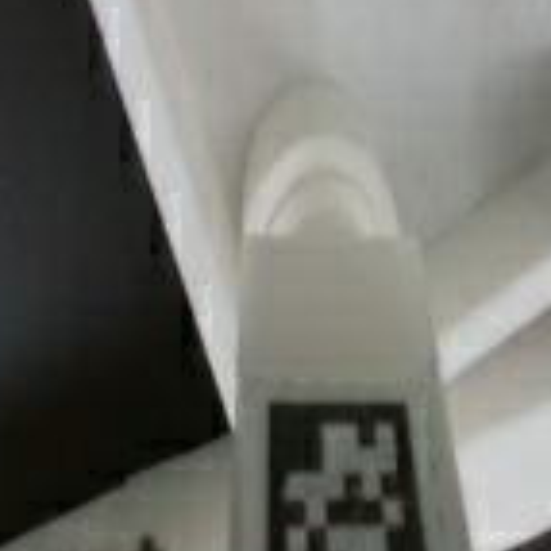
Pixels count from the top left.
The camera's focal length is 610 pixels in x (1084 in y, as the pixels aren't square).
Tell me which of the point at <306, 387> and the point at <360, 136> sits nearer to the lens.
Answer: the point at <306, 387>
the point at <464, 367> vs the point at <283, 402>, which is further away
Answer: the point at <464, 367>
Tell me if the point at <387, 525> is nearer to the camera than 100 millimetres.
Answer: yep
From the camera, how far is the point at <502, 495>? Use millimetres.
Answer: 138 millimetres
